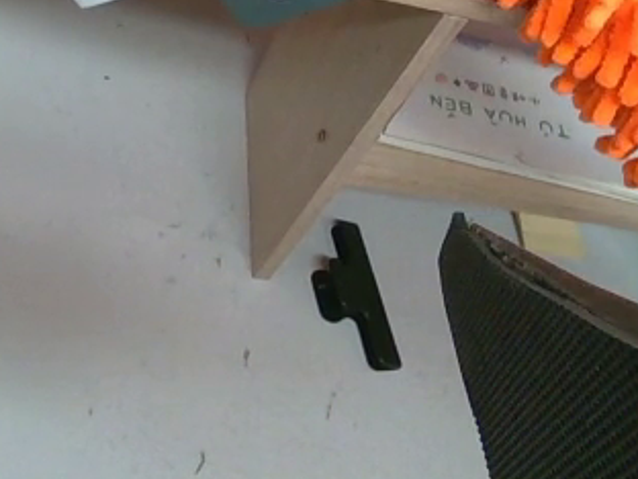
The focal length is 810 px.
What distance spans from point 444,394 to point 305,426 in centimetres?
9.7

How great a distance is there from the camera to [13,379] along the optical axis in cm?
42.1

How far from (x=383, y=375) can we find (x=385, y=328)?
29 millimetres

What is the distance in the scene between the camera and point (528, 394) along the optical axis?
0.387 feet

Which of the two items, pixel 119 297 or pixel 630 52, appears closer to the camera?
pixel 630 52

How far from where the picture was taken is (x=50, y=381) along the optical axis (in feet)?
1.406

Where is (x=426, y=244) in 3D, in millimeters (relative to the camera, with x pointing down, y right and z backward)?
(2, 72, -577)

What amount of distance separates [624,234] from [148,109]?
0.377m

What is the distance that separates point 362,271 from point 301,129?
116mm

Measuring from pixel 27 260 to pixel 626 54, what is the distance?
1.085 ft

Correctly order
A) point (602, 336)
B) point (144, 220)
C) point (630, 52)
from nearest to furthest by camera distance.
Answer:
point (602, 336), point (630, 52), point (144, 220)

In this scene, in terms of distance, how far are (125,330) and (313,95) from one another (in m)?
0.172

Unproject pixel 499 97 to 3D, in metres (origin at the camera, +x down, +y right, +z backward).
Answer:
(-0.081, 0.100, -0.464)

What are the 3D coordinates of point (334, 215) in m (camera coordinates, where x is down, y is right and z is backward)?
(-0.017, 0.009, -0.559)

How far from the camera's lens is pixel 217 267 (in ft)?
1.652

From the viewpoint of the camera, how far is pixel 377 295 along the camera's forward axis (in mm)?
532

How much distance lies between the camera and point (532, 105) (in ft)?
1.540

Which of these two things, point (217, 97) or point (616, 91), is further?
point (217, 97)

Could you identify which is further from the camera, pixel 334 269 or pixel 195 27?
pixel 195 27

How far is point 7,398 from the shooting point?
41.6cm

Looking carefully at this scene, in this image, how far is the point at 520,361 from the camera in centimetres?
12.1

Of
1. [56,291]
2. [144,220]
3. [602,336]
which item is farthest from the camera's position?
[144,220]

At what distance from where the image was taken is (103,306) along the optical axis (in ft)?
1.515
